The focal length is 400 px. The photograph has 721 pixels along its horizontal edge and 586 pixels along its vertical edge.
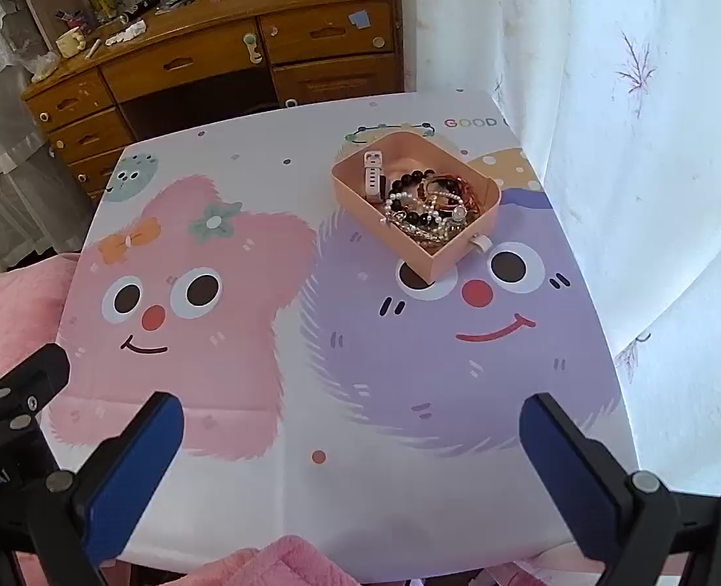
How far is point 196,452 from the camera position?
346mm

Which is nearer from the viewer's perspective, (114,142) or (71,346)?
(71,346)

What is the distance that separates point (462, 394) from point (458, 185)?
0.836ft

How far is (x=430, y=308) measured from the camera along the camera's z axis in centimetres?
40.4

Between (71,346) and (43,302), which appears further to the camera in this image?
(43,302)

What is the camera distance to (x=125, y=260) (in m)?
0.48

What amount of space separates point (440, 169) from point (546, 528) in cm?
42.3

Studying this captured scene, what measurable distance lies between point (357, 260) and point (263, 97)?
3.483 feet

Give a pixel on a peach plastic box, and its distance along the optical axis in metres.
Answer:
(455, 251), 0.405 metres

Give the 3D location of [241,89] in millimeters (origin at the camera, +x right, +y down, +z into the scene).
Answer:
(-395, -679, 1168)

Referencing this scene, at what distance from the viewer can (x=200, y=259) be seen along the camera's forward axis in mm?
466

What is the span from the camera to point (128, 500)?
7.3cm

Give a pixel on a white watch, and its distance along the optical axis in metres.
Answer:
(373, 176), 0.437 metres

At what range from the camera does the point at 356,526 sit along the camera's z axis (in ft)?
1.00

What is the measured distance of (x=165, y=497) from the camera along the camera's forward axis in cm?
32.3

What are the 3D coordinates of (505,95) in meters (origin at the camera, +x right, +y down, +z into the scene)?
(0.220, -0.294, 0.518)

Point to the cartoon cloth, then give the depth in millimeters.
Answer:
(285, 352), 394 millimeters

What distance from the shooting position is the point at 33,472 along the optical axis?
0.07 meters

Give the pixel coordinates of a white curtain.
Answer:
[677,91]

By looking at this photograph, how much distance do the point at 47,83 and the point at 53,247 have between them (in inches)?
28.80

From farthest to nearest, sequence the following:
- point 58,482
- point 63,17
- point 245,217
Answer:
point 63,17 → point 245,217 → point 58,482
